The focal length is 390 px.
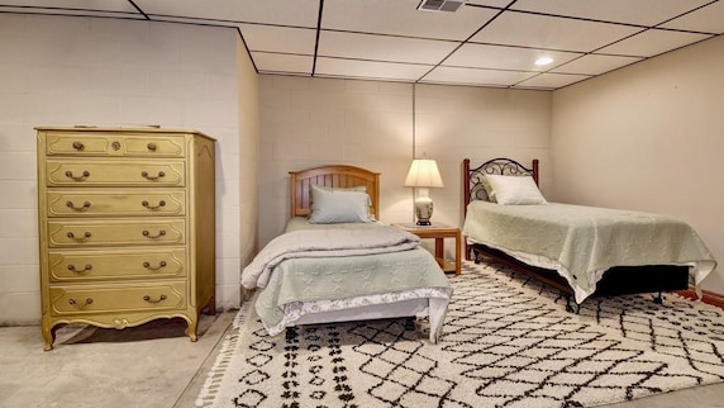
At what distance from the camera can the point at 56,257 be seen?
2.33 m

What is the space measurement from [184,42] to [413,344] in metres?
2.64

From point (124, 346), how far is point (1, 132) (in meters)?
1.71

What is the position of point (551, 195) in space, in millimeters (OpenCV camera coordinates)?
(2467, -108, 5046)

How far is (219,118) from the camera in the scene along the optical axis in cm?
299

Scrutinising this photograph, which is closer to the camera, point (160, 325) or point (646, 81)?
point (160, 325)

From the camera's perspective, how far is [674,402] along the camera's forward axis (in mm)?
1764

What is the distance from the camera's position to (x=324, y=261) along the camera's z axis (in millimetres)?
2314

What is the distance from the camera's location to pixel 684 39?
3.10 m

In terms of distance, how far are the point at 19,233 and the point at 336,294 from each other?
2.29 m

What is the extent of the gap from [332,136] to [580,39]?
100 inches

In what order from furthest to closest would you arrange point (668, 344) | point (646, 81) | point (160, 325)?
point (646, 81)
point (160, 325)
point (668, 344)

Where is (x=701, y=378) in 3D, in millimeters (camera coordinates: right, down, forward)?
(1712, 876, 1938)

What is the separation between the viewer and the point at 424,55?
3538mm

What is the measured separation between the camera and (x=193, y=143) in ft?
7.88

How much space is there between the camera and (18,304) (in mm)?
2820

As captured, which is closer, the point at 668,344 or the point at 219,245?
the point at 668,344

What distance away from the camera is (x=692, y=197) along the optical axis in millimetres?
3224

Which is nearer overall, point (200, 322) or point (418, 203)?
point (200, 322)

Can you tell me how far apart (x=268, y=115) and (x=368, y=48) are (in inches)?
57.5

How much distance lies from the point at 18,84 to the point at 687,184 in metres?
5.18

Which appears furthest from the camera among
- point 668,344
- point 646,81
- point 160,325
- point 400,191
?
point 400,191

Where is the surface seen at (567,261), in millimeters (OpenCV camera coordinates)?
(1470, 411, 2769)
